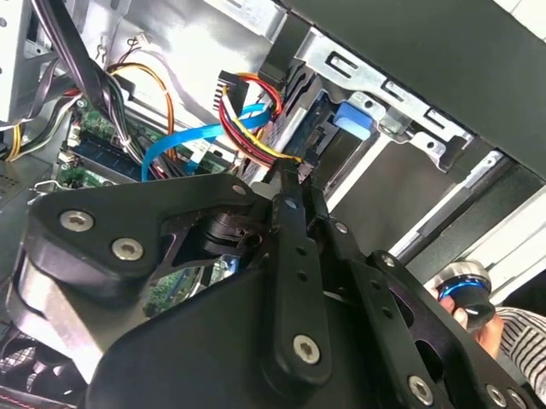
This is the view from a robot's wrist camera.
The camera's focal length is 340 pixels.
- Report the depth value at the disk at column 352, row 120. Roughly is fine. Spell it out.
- six inches
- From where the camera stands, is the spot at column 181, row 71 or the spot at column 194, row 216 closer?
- the spot at column 194, row 216
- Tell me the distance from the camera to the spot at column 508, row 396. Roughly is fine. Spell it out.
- three inches
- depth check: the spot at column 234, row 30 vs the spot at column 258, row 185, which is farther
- the spot at column 234, row 30
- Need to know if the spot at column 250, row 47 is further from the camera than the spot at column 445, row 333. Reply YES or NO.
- YES
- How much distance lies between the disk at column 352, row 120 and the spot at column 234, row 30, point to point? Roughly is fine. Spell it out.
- seven inches
